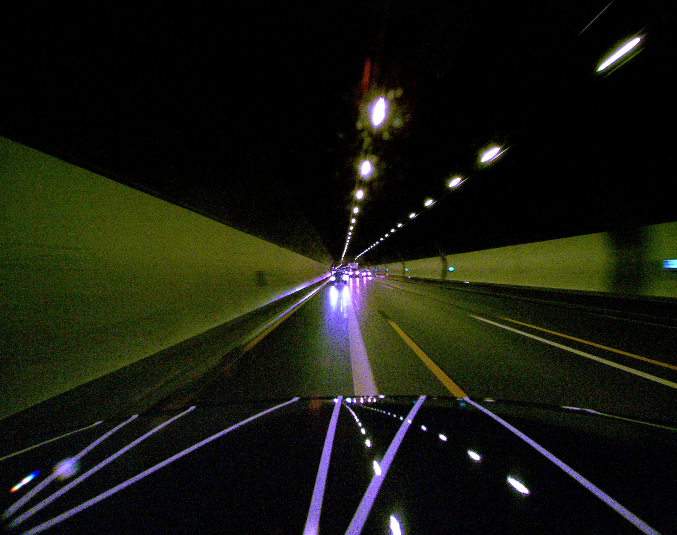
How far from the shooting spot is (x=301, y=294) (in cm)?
1702

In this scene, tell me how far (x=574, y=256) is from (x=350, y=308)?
44.7 feet

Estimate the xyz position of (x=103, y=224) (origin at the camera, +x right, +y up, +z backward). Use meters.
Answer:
(-3.74, 0.67, -3.94)

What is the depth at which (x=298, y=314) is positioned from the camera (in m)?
9.61

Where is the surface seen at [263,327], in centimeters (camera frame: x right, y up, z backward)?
(-221, -178, -723)

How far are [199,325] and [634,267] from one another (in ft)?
56.9

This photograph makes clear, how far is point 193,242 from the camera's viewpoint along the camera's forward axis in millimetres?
6281

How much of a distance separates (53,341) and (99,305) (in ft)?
2.50

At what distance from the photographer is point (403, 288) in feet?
50.6

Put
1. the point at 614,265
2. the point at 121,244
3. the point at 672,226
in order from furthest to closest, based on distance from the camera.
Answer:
the point at 614,265, the point at 672,226, the point at 121,244

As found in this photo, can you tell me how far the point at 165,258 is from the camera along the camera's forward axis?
5.33m

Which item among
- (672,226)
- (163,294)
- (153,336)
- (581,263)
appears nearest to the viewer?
(153,336)

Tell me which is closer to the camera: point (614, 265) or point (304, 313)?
point (304, 313)

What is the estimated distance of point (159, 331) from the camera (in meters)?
4.84

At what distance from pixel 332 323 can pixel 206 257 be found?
4173 millimetres

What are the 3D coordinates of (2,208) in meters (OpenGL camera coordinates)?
(-3.75, 0.65, -2.79)

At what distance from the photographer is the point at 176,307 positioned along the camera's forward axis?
552 cm

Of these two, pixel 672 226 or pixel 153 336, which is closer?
pixel 153 336

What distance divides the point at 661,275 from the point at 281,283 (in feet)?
56.7

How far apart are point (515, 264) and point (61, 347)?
22.9 metres

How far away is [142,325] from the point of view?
14.8 ft

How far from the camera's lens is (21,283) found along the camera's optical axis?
2.95 m

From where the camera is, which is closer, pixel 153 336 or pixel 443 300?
pixel 153 336
